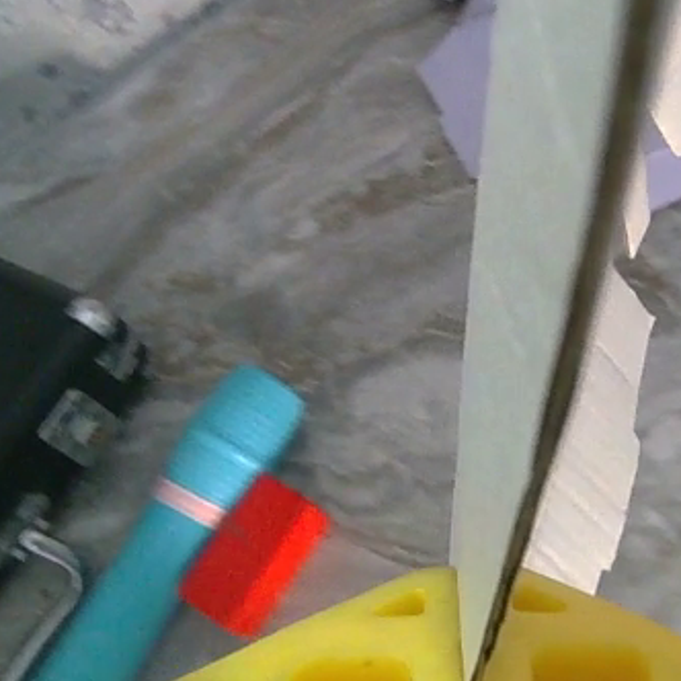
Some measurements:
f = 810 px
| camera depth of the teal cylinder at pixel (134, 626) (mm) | 327 |
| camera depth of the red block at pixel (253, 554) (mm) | 333 |
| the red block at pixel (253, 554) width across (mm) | 40 |
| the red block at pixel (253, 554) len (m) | 0.06 |
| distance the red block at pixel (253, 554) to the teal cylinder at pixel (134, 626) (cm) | 6 |
